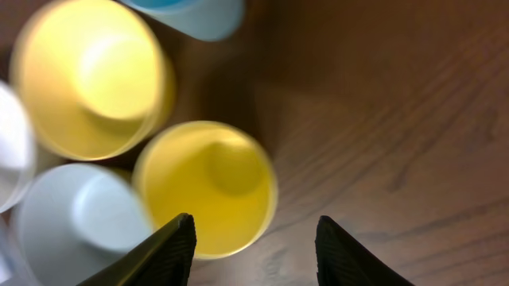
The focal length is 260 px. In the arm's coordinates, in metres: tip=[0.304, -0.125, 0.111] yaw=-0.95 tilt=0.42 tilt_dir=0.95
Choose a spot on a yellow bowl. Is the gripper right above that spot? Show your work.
Yellow bowl: at (92, 78)
Going straight down, the gripper lands at: (273, 178)
Offset right in the picture: about -0.169 m
Offset up in the picture: about 0.087 m
Picture right, in the arm's axes = (cos(yaw), sin(yaw)) = (cos(-0.95), sin(-0.95)) = (0.582, -0.813)
Picture up, in the arm's axes = (-sin(yaw), cos(yaw)) = (0.813, 0.582)
Move = offset right * picture right + offset up * picture up = -0.169 * (0.582, -0.813) + 0.087 * (0.813, 0.582) = (-0.028, 0.188) m
New position = tip + move = (0.304, -0.125) + (-0.028, 0.188) = (0.276, 0.063) m
Length of the move = sqrt((-0.028)^2 + 0.188^2) = 0.190 m
Lined up (within 0.02 m)? 0.190 >= 0.02, so no
